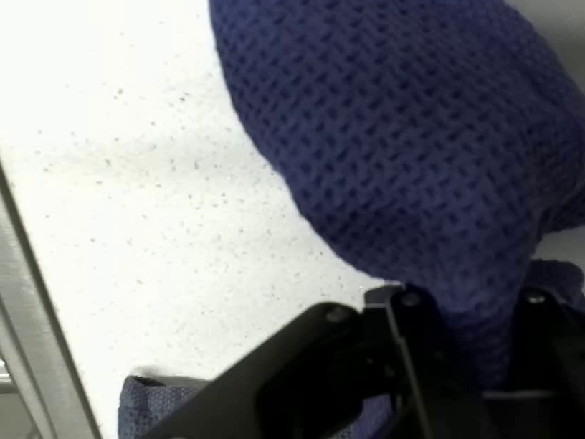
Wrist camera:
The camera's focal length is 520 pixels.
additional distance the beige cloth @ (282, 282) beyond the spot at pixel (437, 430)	no beige cloth in view
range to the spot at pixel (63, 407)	40.4 centimetres
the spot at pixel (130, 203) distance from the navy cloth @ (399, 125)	22.5 centimetres
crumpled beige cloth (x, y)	not in frame
